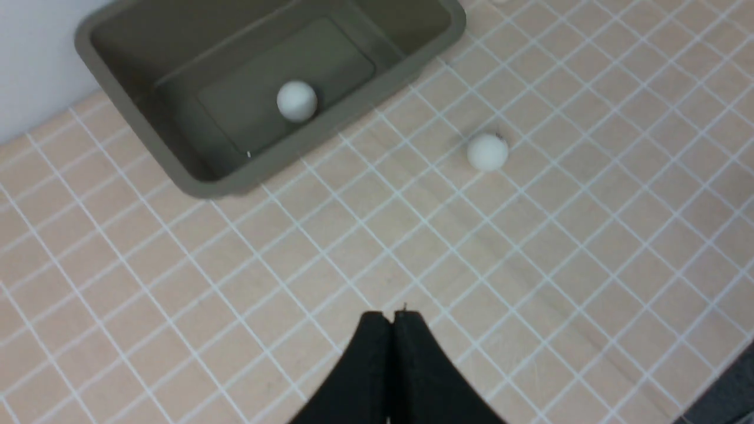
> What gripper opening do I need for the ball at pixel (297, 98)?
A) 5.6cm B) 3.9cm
B
